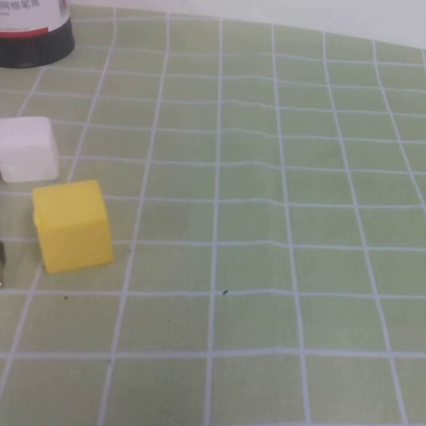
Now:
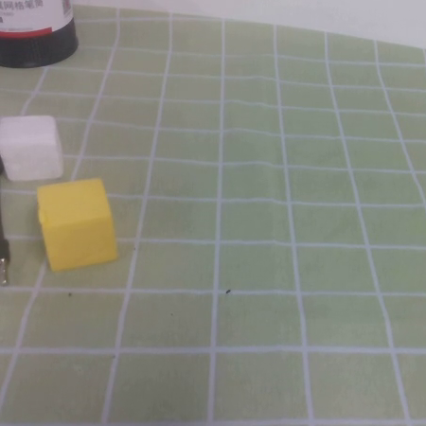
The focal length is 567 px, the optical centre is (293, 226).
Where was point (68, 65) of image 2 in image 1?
[65, 65]
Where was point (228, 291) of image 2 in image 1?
[225, 291]
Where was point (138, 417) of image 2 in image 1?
[134, 421]
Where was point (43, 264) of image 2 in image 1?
[38, 267]
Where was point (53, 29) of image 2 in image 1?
[49, 29]
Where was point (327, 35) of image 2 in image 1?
[325, 35]
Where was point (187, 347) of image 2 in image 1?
[184, 351]
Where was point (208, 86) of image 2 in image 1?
[206, 86]
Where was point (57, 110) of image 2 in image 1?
[53, 110]
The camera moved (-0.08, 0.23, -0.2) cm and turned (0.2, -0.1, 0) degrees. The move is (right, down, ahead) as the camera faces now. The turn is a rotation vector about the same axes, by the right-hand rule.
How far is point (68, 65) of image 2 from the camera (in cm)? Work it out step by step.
In image 1: (65, 65)
Lens distortion: small
With the camera's turn undone = (65, 65) rotated by (-0.2, 0.1, 0) degrees = (66, 67)
Parallax in x = 66 - 68 = -2 px, too small to triangulate
Depth by eye ≈ 49.0 cm
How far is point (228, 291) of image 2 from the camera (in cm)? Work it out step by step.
In image 1: (225, 291)
Lens distortion: small
With the camera's turn undone = (225, 291) rotated by (-0.2, 0.1, 0) degrees = (226, 293)
Parallax in x = 226 - 228 = -2 px, too small to triangulate
Depth by eye ≈ 33.0 cm
